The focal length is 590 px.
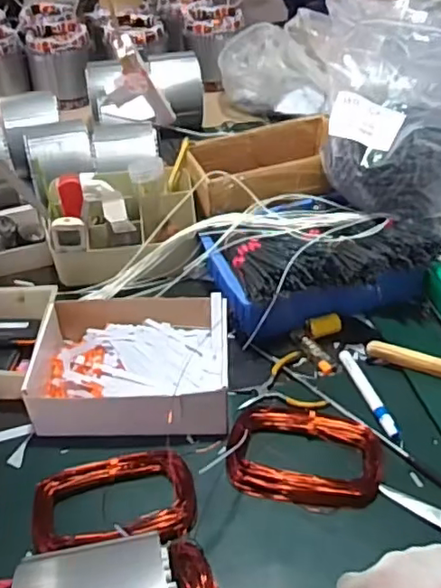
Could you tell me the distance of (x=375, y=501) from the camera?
2.135 ft

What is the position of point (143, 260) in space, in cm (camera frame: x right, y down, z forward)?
(-12.3, -5.3, 94.4)

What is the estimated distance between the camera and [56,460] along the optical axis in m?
0.71

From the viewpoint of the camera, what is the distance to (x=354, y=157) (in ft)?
2.82

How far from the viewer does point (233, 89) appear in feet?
4.89

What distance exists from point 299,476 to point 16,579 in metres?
0.37

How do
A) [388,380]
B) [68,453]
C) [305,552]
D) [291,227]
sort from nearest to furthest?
[305,552]
[68,453]
[388,380]
[291,227]

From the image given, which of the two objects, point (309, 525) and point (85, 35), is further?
point (85, 35)

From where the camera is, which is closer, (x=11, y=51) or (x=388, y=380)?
(x=388, y=380)

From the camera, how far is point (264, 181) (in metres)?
0.98

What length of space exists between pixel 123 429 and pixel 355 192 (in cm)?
47.8

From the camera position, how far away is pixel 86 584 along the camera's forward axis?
38.4 cm

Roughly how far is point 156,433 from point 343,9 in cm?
107.9

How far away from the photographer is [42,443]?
0.73 metres

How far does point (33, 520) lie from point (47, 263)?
0.50 meters

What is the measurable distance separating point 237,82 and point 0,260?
2.459ft

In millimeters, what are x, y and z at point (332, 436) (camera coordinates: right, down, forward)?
(134, 172, 710)

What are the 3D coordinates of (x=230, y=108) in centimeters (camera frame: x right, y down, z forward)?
(2.5, -45.7, 149.8)

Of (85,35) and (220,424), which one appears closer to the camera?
(220,424)

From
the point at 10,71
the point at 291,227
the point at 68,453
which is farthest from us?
the point at 10,71

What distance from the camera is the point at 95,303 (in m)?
0.86

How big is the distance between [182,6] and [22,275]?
38.07 inches

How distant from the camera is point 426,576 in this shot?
0.40 m
